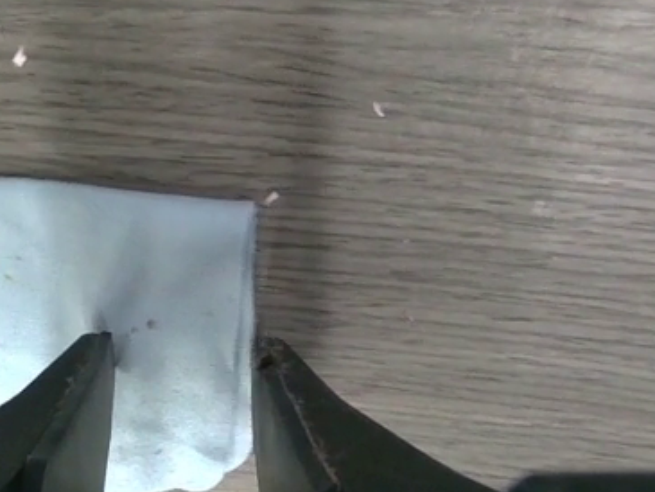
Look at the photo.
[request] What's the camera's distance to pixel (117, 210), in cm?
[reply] 13.6 cm
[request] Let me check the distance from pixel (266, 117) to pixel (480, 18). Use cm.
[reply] 3.6 cm
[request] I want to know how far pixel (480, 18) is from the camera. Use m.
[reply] 0.125 m
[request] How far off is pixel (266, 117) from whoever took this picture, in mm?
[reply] 131 mm
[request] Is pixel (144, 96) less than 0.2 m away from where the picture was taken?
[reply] yes
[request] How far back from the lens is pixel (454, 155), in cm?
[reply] 13.4 cm
